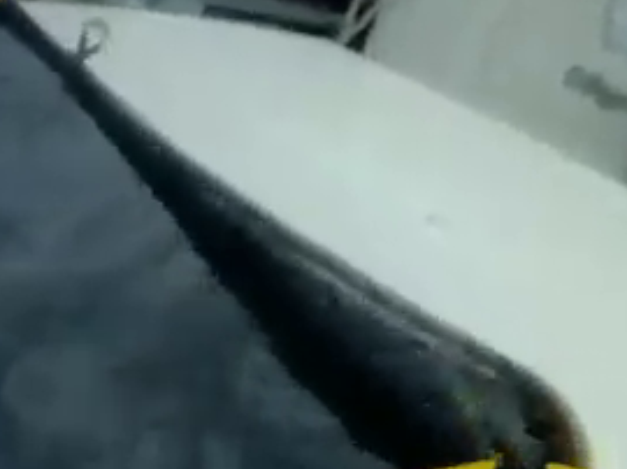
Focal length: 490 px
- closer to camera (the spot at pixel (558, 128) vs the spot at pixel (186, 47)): spot at pixel (186, 47)
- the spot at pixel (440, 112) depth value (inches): 25.8
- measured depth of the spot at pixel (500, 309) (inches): 8.7
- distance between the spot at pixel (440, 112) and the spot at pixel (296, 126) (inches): 13.1
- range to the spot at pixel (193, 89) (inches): 15.9
